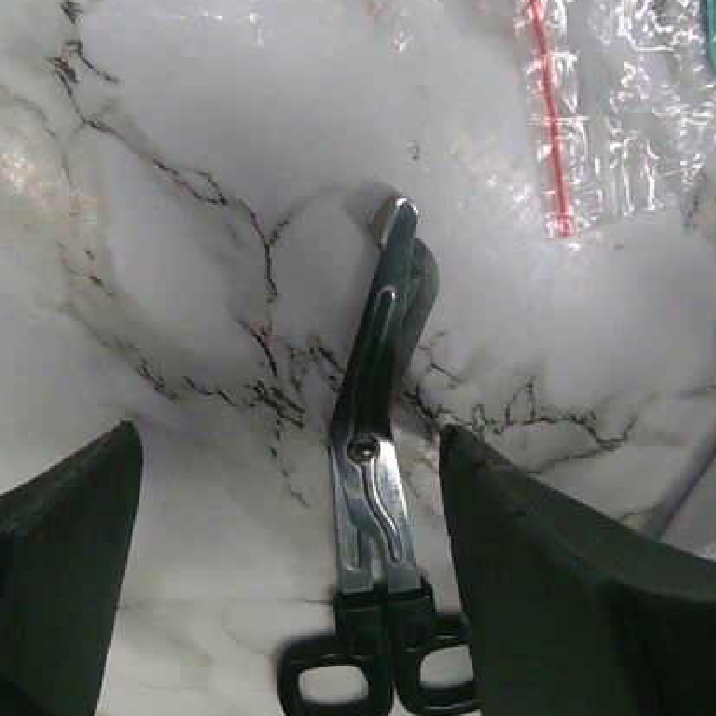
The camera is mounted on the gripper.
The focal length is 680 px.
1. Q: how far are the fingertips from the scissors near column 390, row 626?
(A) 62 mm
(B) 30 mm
A
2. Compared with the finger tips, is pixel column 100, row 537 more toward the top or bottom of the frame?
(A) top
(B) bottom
B
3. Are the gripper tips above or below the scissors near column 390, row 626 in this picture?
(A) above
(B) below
A
